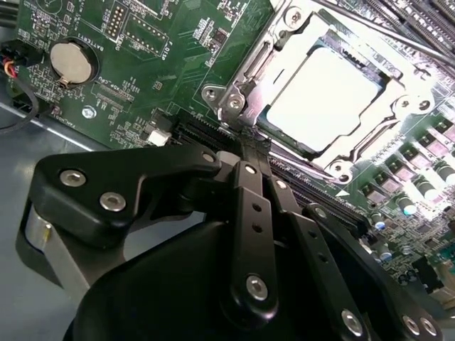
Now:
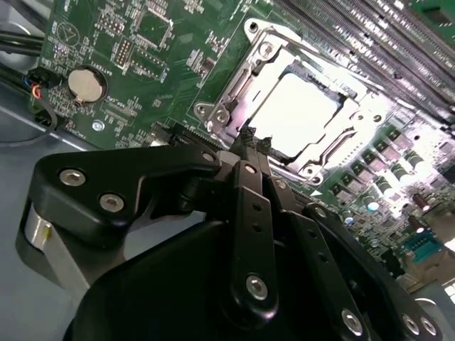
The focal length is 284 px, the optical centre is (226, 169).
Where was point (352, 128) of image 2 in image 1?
[394, 117]
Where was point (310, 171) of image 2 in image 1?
[338, 168]
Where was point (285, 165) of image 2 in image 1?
[309, 160]
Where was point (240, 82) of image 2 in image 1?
[259, 58]
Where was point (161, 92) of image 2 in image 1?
[162, 72]
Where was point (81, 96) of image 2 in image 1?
[67, 77]
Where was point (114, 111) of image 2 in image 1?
[107, 95]
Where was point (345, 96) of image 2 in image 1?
[389, 77]
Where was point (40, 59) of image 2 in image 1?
[16, 30]
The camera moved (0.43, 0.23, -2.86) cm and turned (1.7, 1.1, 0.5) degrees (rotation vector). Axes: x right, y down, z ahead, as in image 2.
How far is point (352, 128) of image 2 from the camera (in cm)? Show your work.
In image 1: (394, 117)
Lens distortion: small
With the camera's turn undone = (394, 117) rotated by (-1.7, -1.1, -0.5) degrees = (385, 125)
Shift in x = 385 - 352 = 33 px
Pixels from centre = 385 - 226 = 159 px
Depth = (focal length * move right - pixels from centre * move ahead) / shift = (284 * 0.43 - 159 * (-2.86)) / 33 = (122.12 - (-454.74)) / 33 = 576.86 / 33 = 17.5 cm
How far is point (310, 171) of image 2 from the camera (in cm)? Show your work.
In image 1: (338, 168)
Lens distortion: small
With the camera's turn undone = (338, 168) rotated by (-1.7, -1.1, -0.5) degrees = (332, 175)
Shift in x = 332 - 310 = 22 px
Pixels from centre = 332 - 226 = 106 px
Depth = (focal length * move right - pixels from centre * move ahead) / shift = (284 * 0.43 - 106 * (-2.86)) / 22 = (122.12 - (-303.16)) / 22 = 425.28 / 22 = 19.3 cm
